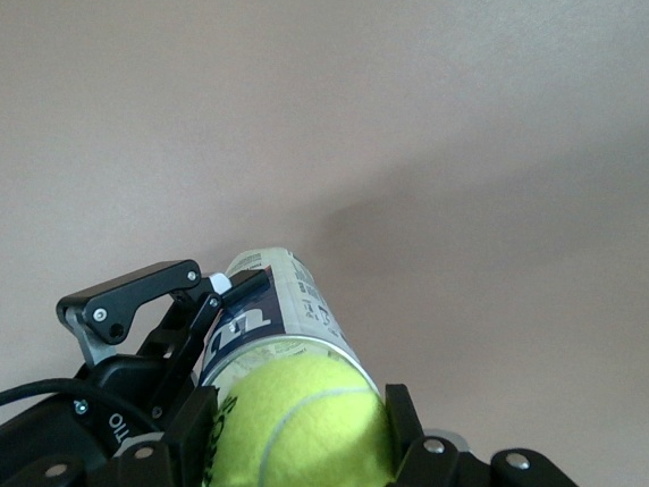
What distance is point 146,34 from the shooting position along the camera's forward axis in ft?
1.303

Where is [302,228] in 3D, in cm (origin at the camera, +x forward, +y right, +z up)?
(42.3, -2.1, 1.4)

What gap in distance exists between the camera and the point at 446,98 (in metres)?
0.370

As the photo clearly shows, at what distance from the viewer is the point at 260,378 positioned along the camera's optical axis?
0.138 metres

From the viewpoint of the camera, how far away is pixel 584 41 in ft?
1.121

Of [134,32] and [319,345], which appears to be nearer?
[319,345]

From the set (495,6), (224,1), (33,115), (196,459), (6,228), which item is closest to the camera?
(196,459)

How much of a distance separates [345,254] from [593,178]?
0.226 metres

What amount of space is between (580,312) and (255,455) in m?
0.379

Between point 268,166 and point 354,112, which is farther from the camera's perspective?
point 268,166

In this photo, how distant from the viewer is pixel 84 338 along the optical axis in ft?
0.596

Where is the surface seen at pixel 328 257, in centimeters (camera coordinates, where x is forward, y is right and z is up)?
(42.6, 0.4, -1.3)

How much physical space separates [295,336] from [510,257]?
0.298 meters

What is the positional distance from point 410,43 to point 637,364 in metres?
0.360

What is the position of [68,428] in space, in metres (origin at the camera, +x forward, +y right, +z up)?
(0.162, -0.095, -0.069)

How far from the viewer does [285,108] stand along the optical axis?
1.296 feet

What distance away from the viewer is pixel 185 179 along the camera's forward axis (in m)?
0.429

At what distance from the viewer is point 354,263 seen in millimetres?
423

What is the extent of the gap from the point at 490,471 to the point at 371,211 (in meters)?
0.313

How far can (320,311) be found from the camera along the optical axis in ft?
0.643

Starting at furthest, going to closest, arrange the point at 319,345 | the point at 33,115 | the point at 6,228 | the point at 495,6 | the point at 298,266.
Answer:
the point at 6,228 → the point at 33,115 → the point at 495,6 → the point at 298,266 → the point at 319,345

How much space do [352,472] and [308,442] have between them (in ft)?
0.050

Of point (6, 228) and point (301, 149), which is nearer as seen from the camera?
point (301, 149)
